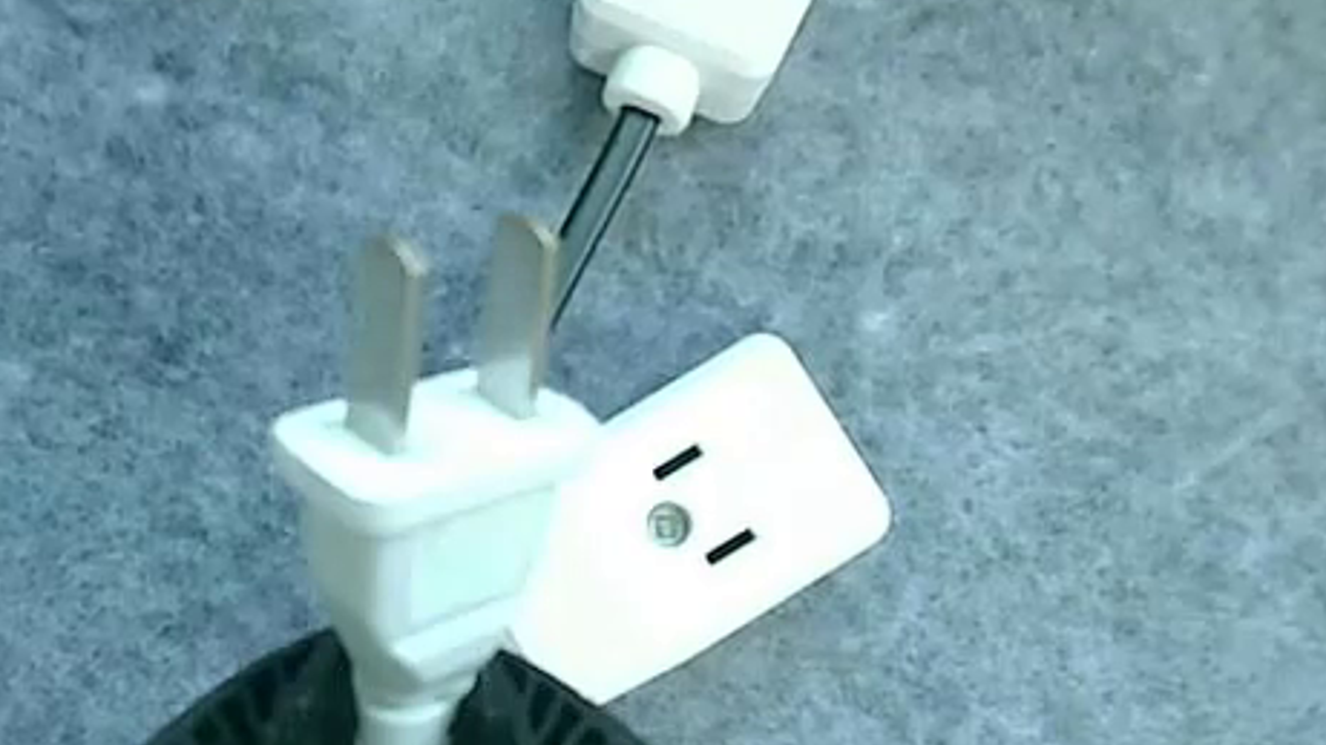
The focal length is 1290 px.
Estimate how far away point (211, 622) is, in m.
0.166
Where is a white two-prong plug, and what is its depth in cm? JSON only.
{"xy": [427, 504], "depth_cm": 9.8}
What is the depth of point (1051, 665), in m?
0.172
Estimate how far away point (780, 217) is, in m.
0.178
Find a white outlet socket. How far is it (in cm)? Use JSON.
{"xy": [706, 516], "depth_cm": 15.3}
